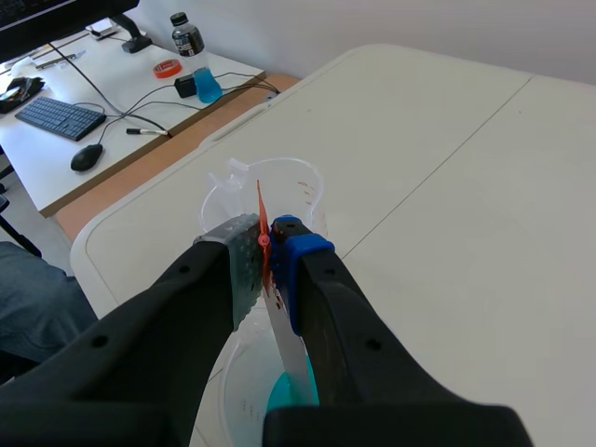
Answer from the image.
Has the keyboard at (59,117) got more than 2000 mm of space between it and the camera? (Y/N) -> N.
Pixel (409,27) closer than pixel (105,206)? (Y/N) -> Y.
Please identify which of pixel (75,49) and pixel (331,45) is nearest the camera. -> Depth-wise, of pixel (75,49) and pixel (331,45), the nearer is pixel (331,45).
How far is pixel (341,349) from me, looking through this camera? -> The picture puts pixel (341,349) at a depth of 65 mm.
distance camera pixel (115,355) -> Seen from the camera, pixel (115,355) lies at a depth of 61 mm.
